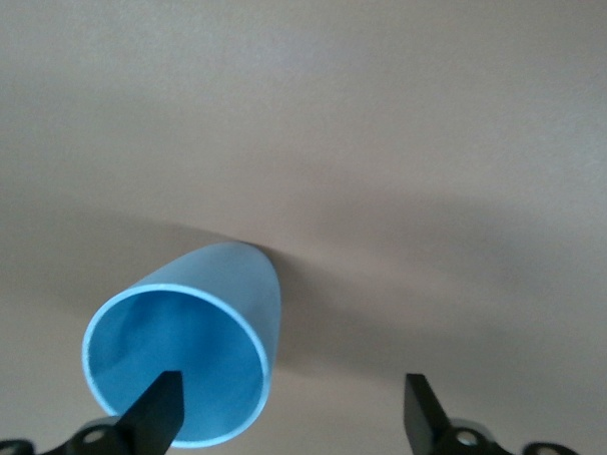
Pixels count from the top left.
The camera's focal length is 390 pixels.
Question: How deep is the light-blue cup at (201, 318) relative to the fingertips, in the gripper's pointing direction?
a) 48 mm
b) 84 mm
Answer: b

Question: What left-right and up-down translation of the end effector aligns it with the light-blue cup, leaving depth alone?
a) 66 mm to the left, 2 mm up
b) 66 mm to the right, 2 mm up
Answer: a

